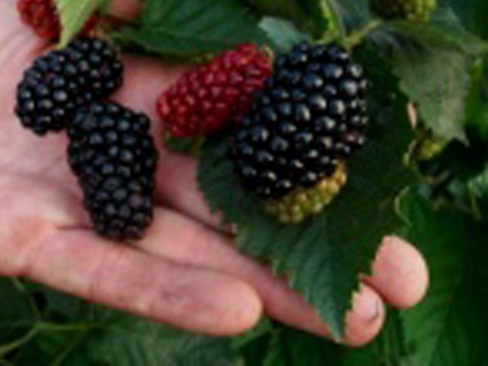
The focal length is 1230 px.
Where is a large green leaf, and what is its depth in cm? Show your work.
Position in the image: (341, 224)
Edges: (273, 266), (406, 114)
Apparent size = sqrt((406 - 273)**2 + (266 - 114)**2) = 202 px
Physical size ~ 5.5 cm
Distance = focal length * physical size / apparent size = 1230 * 5.5 / 202 = 33.5 cm
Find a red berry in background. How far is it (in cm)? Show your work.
Position in the image: (214, 93)
Edges: (165, 126), (268, 58)
Apparent size = sqrt((268 - 165)**2 + (126 - 58)**2) = 123 px
Physical size ~ 3.6 cm
Distance = focal length * physical size / apparent size = 1230 * 3.6 / 123 = 36.0 cm
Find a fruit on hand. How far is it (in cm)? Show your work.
Position in the image: (302, 122)
Edges: (253, 192), (347, 53)
Apparent size = sqrt((347 - 253)**2 + (192 - 53)**2) = 168 px
Physical size ~ 4.5 cm
Distance = focal length * physical size / apparent size = 1230 * 4.5 / 168 = 32.9 cm
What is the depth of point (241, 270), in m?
0.357
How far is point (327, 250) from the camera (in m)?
0.335
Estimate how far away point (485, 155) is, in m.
0.398
